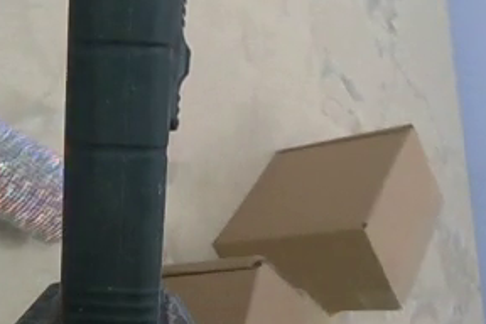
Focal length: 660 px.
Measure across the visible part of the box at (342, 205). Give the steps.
Real size ~ 12.1 cm
Endpoints: (267, 166), (426, 248)
Size in the image = sqrt((426 - 267)**2 + (248 - 166)**2) = 179 px
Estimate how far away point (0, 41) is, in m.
0.325
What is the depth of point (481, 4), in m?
0.843
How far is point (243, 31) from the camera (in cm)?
48.3
